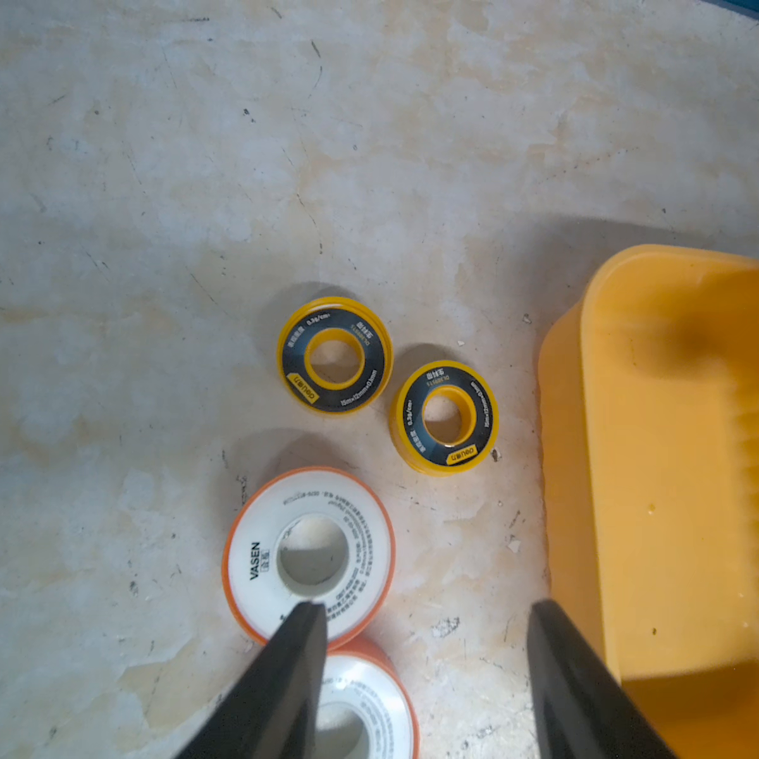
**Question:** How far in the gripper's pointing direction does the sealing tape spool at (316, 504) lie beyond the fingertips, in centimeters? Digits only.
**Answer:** 8.3

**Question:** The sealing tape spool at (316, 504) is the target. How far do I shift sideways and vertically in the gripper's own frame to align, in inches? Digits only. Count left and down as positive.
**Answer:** 2.1, 1.7

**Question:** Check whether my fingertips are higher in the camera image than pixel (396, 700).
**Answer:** yes

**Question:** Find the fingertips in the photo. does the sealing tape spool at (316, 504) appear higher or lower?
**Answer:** higher

